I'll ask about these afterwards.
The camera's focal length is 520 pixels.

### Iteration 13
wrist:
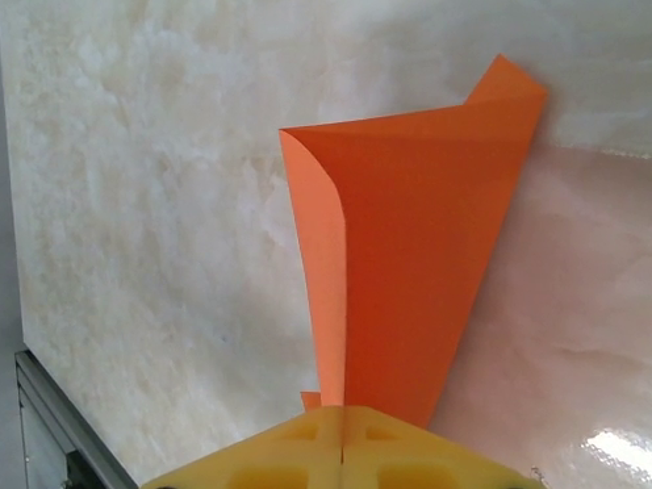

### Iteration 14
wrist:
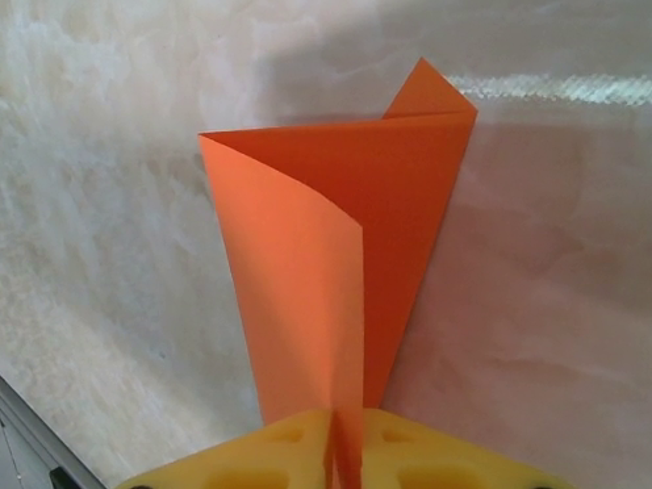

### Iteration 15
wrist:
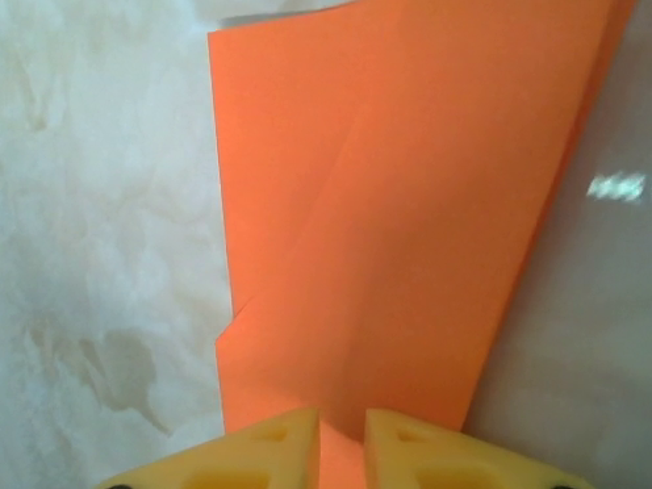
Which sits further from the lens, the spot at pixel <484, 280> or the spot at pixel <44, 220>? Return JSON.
{"estimate": "spot at pixel <44, 220>"}
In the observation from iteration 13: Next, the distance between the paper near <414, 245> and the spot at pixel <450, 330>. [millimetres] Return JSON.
{"estimate_mm": 39}
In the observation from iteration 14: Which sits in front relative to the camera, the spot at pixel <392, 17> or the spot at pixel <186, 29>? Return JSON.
{"estimate": "spot at pixel <392, 17>"}
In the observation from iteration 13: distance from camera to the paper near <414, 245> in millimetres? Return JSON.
{"estimate_mm": 124}
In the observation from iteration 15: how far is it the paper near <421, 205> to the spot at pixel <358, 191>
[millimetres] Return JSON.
{"estimate_mm": 11}
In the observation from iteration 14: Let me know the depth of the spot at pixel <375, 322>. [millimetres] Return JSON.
{"estimate_mm": 133}
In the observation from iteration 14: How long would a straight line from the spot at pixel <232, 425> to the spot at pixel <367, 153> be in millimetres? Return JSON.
{"estimate_mm": 164}
